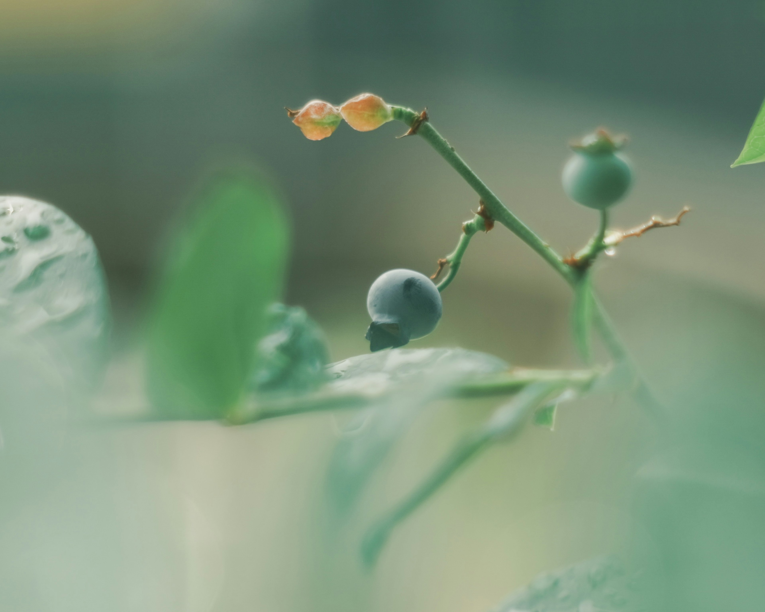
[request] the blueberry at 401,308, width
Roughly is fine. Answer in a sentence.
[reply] I'd put it at 13 mm.
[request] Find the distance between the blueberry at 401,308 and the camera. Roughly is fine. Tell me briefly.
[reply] Approximately 167 mm.
